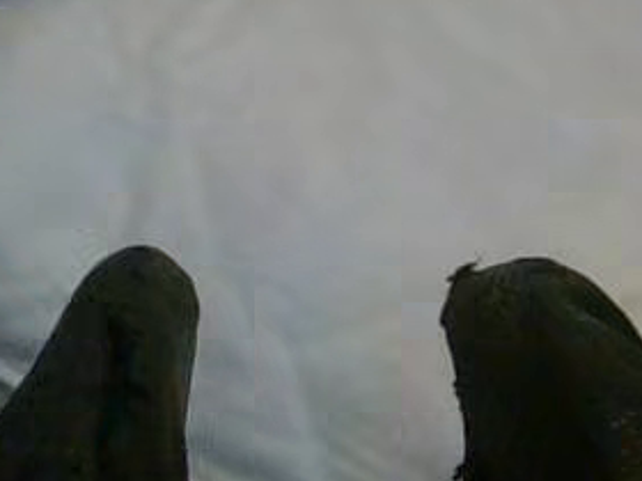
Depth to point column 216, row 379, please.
approximately 363 millimetres

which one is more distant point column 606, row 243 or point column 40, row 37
point column 40, row 37

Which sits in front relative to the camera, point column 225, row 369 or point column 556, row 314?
point column 556, row 314

